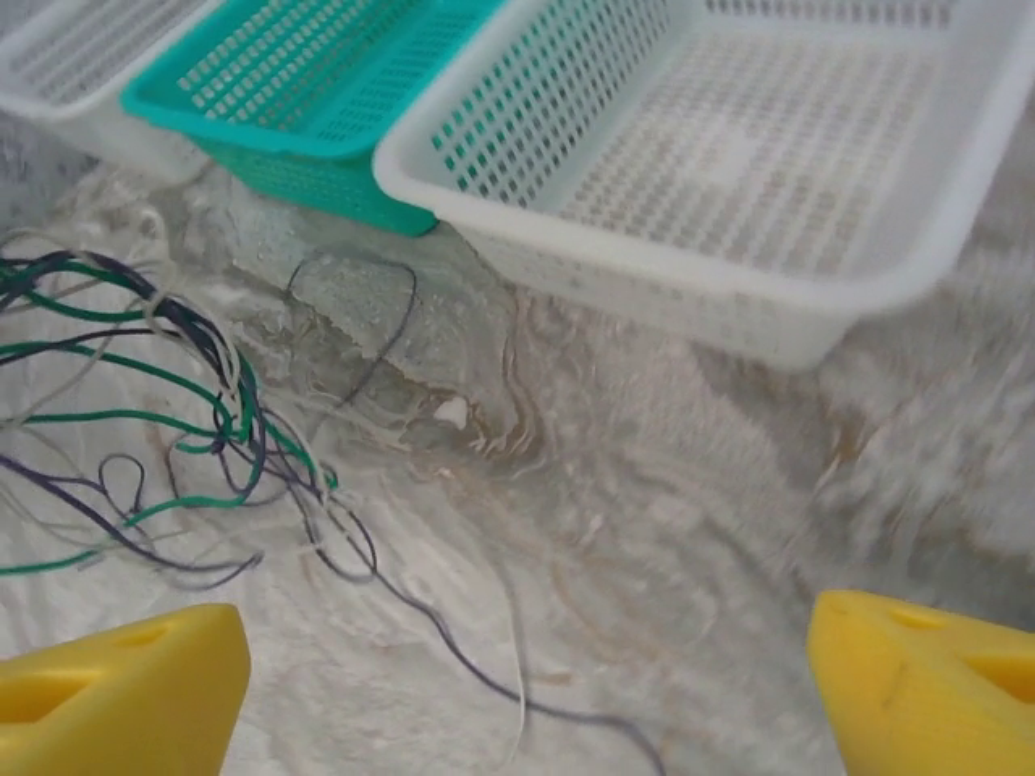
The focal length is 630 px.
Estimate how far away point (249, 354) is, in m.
0.422
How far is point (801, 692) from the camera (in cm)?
24.1
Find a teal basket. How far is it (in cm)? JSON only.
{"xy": [288, 89], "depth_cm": 53.3}
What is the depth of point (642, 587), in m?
0.277
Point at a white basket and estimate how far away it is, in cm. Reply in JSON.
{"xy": [749, 177], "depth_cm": 38.4}
